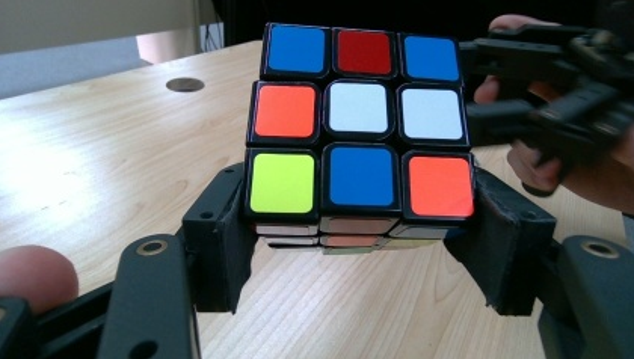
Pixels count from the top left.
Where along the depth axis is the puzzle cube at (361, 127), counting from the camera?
7.9 cm
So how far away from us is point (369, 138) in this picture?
7.8 cm
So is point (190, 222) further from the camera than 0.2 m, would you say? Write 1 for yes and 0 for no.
0
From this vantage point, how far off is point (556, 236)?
29.7 cm
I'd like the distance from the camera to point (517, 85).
21.7 cm
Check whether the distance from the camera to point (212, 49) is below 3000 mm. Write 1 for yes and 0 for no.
1
